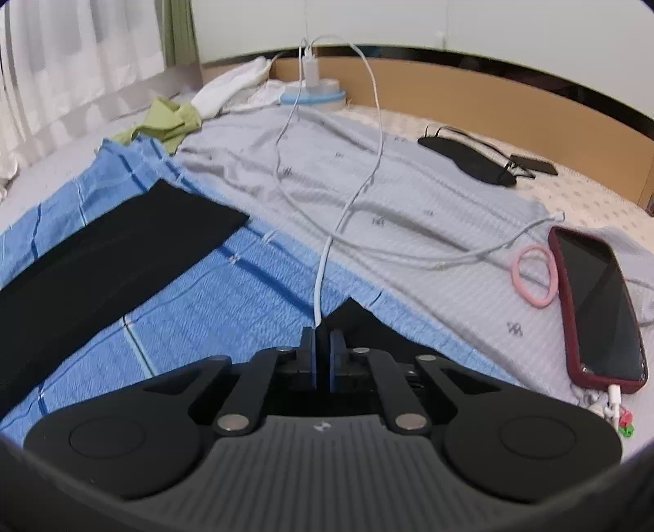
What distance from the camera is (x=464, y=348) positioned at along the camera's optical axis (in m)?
0.16

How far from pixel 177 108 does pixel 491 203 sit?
699 mm

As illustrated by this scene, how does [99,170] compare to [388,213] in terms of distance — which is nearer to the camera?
[388,213]

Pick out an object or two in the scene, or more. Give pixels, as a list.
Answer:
- pink hair tie [534, 278]

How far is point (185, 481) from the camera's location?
3.6 centimetres

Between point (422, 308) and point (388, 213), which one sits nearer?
point (422, 308)

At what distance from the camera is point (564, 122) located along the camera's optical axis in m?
0.32

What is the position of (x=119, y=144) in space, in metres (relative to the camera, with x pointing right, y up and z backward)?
(-0.407, 0.223, -0.472)

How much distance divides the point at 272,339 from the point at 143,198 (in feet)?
0.97

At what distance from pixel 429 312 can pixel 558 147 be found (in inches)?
15.56

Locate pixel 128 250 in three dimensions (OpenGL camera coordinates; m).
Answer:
(-0.198, 0.007, -0.261)

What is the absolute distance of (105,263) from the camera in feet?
0.82

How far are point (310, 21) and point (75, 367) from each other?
2.555 ft

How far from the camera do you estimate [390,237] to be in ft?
0.79

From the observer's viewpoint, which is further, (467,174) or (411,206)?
(467,174)

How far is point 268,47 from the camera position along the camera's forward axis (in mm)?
726

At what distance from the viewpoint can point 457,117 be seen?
45.9 cm

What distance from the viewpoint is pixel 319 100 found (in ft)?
1.84
